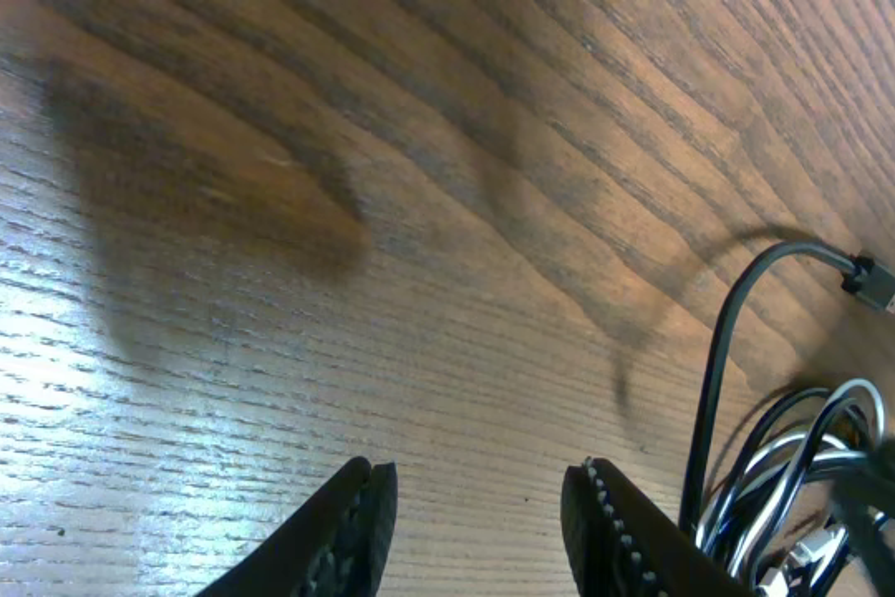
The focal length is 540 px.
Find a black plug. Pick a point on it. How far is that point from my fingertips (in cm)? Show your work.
Where the fingertips would meet: pixel (476, 490), depth ≈ 9.5 cm
Black plug: pixel (872, 284), depth ≈ 21.4 cm
Forward = object depth - fingertip depth = 21.4 - 9.5 = 11.9 cm
Right of the fingertips ≈ 15.8 cm
Down from the fingertips ≈ -4.0 cm
Total distance = sqrt(forward^2 + right^2 + down^2) = sqrt(11.9^2 + 15.8^2 + (-4.0)^2) = 20.2 cm
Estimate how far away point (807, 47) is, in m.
0.158
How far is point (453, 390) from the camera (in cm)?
14.4
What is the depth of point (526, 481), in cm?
17.0
